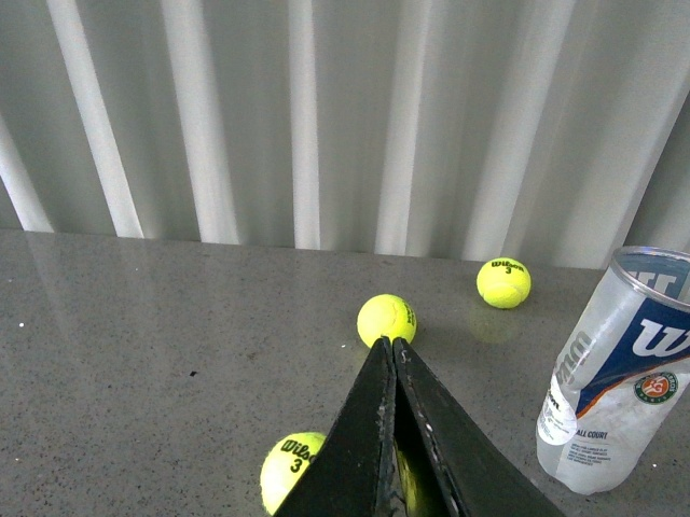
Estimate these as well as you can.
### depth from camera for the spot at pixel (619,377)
30.4 centimeters

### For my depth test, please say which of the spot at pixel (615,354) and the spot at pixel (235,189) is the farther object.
The spot at pixel (235,189)

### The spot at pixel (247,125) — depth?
61.0 centimeters

